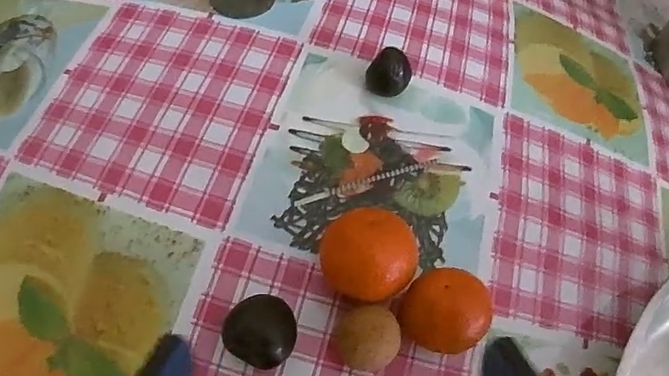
Edge to edge, the small tan fruit near 364,339 spans 26 millimetres.
